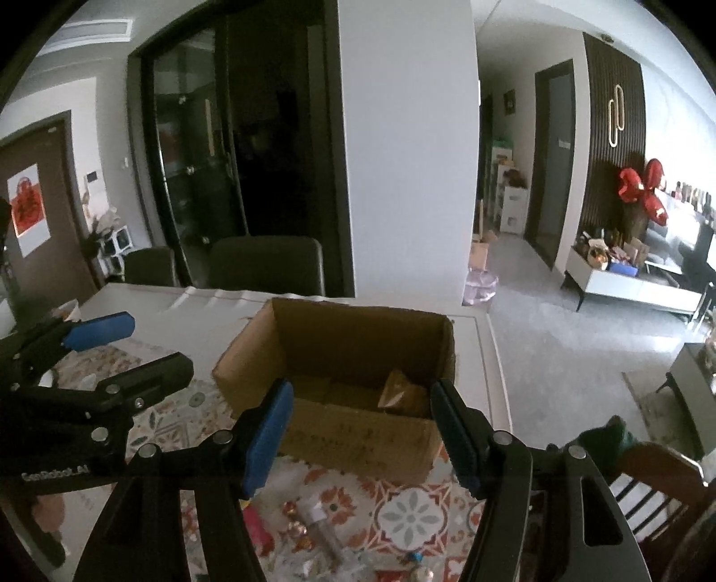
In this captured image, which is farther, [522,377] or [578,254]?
[578,254]

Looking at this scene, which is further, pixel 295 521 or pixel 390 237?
pixel 390 237

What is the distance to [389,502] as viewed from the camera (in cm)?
26.6

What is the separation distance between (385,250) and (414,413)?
1.128 meters

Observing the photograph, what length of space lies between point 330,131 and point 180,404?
1.293 meters

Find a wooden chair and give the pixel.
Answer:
(658, 474)

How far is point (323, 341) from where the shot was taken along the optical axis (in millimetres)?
371

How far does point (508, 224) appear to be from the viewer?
2.974m

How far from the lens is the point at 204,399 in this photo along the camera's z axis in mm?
396

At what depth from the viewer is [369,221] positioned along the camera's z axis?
1.295 m

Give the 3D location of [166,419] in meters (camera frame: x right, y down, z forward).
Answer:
(-0.333, 0.189, 0.353)

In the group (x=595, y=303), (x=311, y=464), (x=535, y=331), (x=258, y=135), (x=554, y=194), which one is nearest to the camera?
(x=311, y=464)

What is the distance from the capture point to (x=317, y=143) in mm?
1240

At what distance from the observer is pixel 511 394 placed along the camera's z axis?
121.1 centimetres

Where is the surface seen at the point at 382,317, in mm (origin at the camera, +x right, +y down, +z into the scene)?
(23, 10, 325)

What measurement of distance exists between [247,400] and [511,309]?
1.932m

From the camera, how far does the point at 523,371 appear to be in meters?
1.319

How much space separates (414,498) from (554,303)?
212.2 centimetres
